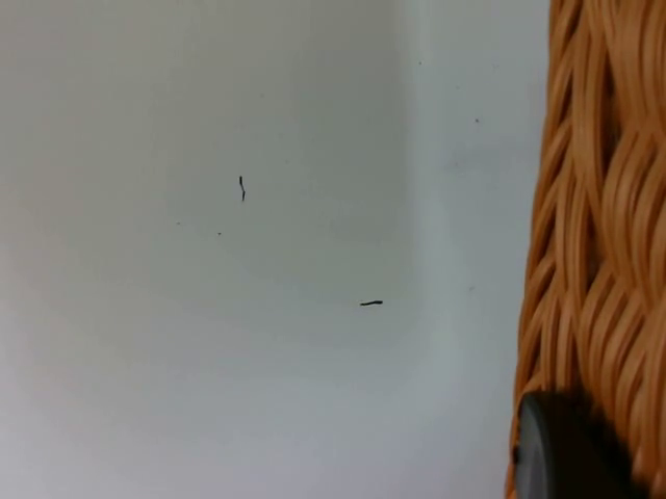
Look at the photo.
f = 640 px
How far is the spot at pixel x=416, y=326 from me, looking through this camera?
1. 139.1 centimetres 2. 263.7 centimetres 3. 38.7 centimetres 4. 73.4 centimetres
3. 38.7 centimetres

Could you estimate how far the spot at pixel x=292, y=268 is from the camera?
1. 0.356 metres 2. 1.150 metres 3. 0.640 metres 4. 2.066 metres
1. 0.356 metres

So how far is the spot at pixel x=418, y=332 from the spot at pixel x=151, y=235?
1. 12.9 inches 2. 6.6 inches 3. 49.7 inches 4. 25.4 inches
2. 6.6 inches

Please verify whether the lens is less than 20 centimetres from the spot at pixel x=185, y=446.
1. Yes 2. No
2. No

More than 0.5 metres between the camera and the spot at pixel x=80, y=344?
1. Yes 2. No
2. No

